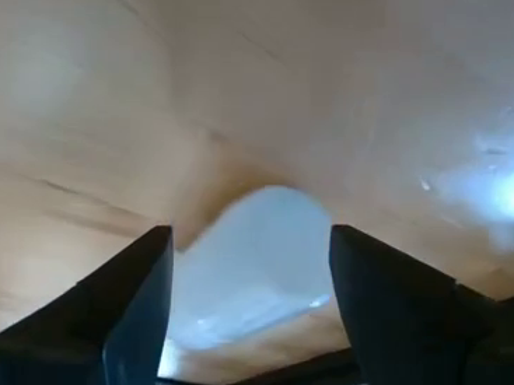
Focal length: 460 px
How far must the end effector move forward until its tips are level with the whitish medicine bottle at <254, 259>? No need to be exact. about 19 millimetres
